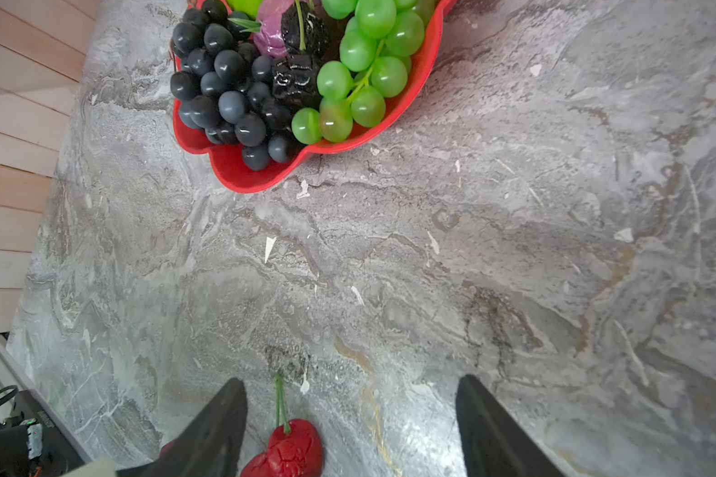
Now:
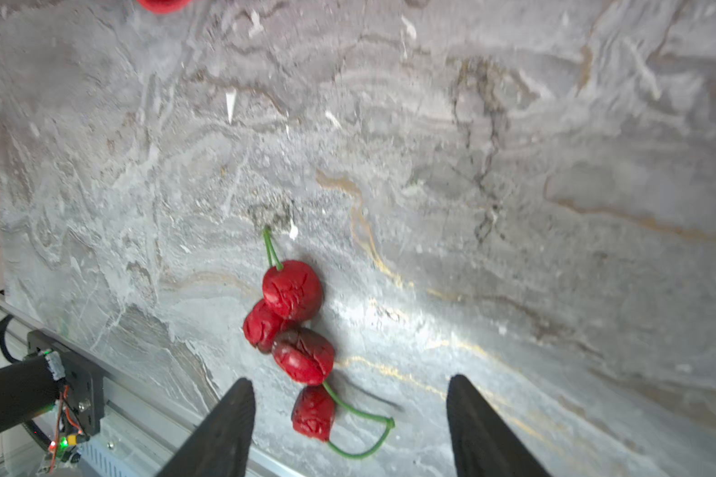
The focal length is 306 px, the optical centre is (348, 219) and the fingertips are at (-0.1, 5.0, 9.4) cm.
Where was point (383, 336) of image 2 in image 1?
out of view
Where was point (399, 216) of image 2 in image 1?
[407, 409]
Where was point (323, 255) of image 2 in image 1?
[329, 421]
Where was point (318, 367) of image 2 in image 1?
out of view
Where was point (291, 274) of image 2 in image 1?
[296, 440]
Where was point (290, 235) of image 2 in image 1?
[301, 388]
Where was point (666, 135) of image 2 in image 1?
[655, 423]
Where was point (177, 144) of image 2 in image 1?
[214, 263]
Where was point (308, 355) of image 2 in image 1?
out of view
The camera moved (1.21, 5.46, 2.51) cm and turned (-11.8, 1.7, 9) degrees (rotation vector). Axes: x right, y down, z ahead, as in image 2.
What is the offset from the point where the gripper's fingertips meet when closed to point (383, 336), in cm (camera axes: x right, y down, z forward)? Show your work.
Match in image 1: out of view, so can't triangulate
Depth: about 15.9 cm
Right of the camera: about 1.8 cm
Down from the camera: about 5.7 cm
Offset = (right, down, depth) - fingertips = (1.8, 5.7, 15.9) - (-0.1, 5.0, 9.4) = (1.9, 0.7, 6.5) cm
If I closed now, would that point be between the fingertips? no
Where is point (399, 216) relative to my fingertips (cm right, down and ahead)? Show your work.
Match in image 1: (407, 409)
Lens distortion: small, but non-square pixels can throw off triangulation
Depth: about 15.1 cm
Right of the camera = (x - centre x) * depth / focal length = (399 - 348) * 15.1 / 306 = 2.5 cm
Down from the camera = (y - centre y) * depth / focal length = (216 - 219) * 15.1 / 306 = -0.1 cm
Offset = (right, down, depth) - fingertips = (2.5, -0.1, 15.1) - (-0.1, 5.0, 9.4) = (2.6, -5.1, 5.7) cm
If I closed now, would that point be between the fingertips? no
